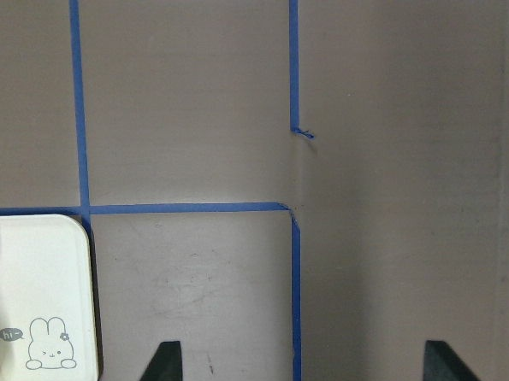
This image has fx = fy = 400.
lateral delta fingertips to the bunny drawing
Report lengths in mm. Digits only. Positive means right.
-281
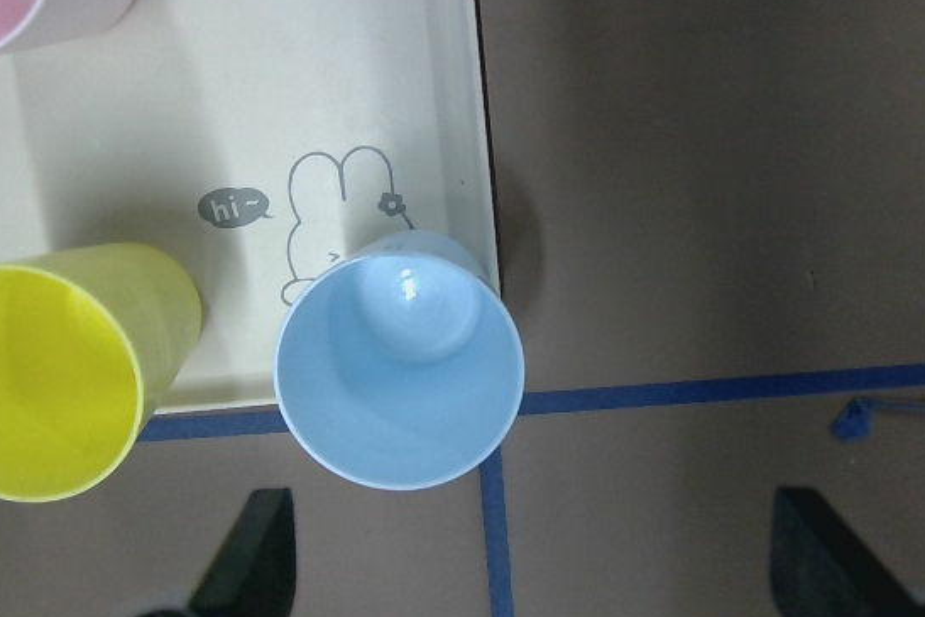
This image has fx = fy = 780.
lateral delta fingertips to the bunny drawing
Report lengths in mm. Digits only. Use signs: + is right.
-67
